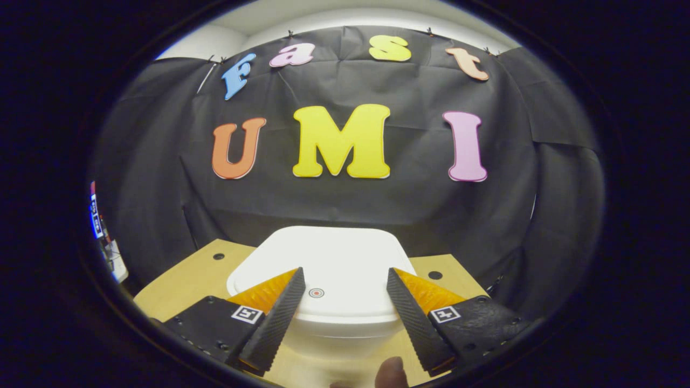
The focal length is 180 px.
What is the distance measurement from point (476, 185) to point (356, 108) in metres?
0.551

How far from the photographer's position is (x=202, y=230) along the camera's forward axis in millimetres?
695

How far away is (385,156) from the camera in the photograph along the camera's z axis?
55.3 centimetres

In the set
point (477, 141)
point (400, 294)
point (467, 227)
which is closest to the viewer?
point (400, 294)

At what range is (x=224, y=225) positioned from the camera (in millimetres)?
673

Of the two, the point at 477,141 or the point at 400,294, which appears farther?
the point at 477,141

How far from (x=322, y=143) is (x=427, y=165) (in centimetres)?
37.8

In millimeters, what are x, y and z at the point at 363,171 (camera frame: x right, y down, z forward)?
(60, -113, 571)

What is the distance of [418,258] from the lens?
62.5 centimetres

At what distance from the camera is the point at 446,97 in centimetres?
46.0

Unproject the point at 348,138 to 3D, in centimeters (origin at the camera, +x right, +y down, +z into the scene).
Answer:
(0.9, -24.1, 55.8)

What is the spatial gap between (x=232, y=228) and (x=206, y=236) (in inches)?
10.35

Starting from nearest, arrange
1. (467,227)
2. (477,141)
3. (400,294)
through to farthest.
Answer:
(400,294) → (477,141) → (467,227)

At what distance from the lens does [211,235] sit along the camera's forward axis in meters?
0.695

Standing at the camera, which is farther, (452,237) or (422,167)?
(452,237)

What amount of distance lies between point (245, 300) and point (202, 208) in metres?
0.902

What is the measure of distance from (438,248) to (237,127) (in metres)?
1.056

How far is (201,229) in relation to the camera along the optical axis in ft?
2.276

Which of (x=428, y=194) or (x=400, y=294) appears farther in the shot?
(x=428, y=194)

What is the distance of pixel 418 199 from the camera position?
1.836 ft

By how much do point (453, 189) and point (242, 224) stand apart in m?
0.867

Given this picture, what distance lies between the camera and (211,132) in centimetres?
59.4

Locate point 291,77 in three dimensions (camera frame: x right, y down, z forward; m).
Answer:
(-0.233, -0.606, 0.528)
